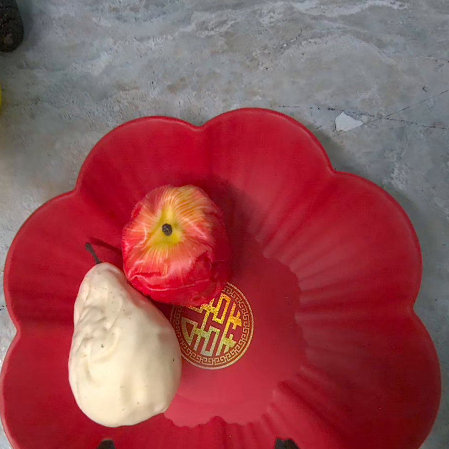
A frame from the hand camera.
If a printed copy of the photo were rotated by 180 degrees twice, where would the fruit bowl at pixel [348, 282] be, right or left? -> right
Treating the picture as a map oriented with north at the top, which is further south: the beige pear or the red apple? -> the beige pear
